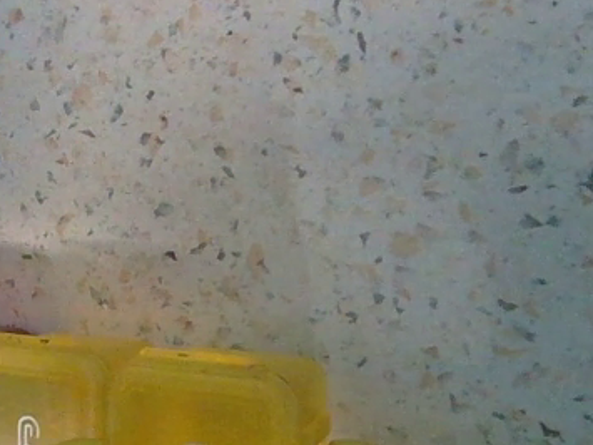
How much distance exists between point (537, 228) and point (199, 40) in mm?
62

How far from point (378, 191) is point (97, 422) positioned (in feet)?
0.179

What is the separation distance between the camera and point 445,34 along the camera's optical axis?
0.328 feet

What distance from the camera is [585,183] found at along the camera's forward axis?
94mm

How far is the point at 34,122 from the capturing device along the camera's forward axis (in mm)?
125

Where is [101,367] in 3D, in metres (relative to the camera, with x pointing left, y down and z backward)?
(0.029, 0.021, -0.093)

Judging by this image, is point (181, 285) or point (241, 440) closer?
point (241, 440)

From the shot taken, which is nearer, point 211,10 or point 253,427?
point 253,427

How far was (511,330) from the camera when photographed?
0.318 feet

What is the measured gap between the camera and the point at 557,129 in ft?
0.312

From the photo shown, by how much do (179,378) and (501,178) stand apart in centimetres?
5.3

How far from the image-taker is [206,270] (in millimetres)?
112

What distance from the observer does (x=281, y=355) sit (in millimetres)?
98

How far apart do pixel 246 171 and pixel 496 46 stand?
1.66 inches

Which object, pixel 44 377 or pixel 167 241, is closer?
pixel 44 377

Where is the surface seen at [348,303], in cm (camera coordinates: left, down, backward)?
(-0.8, 1.3, -10.4)

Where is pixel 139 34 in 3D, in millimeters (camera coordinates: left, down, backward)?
(29, -34, -117)

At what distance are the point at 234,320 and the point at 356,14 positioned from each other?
0.053 metres

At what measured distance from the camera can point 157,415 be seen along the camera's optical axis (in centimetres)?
8.9

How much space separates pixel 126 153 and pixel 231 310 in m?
0.035

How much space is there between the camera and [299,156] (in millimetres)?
107
